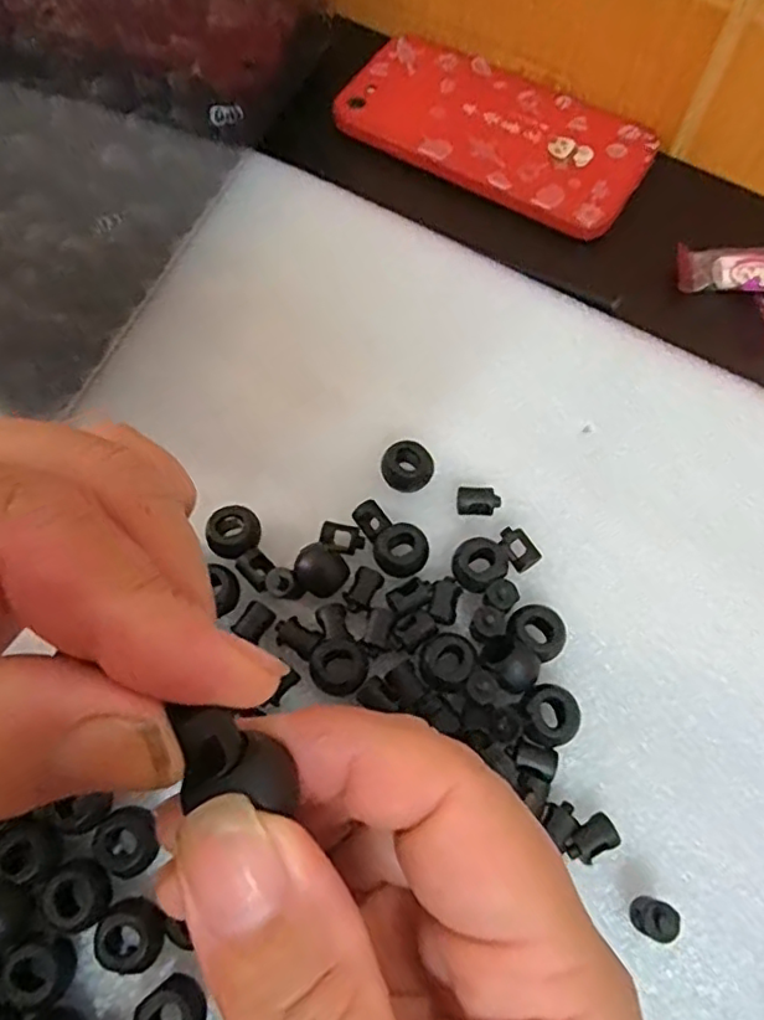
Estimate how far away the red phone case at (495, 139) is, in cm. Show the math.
Endpoints: (356, 73), (632, 196)
Real size ~ 13.8 cm
Apparent size = sqrt((632 - 356)**2 + (196 - 73)**2) = 302 px
Focal length ~ 690 px
Depth = focal length * real size / apparent size = 690 * 13.8 / 302 = 31.5 cm
